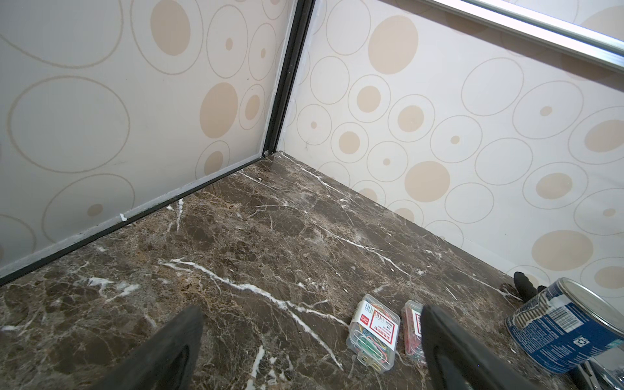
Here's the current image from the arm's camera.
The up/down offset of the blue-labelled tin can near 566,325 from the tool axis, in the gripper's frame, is 8.3 in down.
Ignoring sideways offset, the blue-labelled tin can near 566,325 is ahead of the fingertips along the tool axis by 5.4 in.
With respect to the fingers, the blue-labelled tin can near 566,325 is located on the right.
